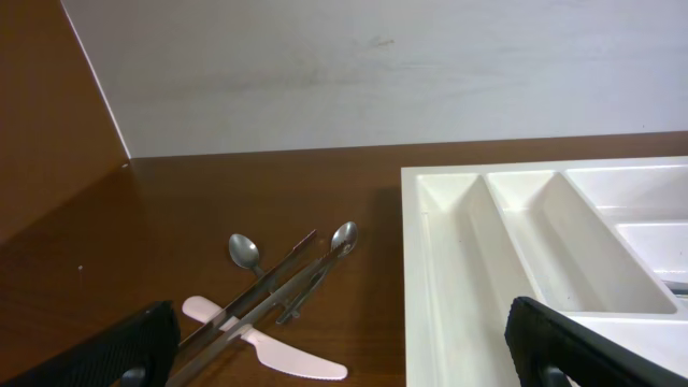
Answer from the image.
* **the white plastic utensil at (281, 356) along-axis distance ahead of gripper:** 4.7 in.
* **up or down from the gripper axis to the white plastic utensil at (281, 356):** Down.
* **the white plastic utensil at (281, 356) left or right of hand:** Left.
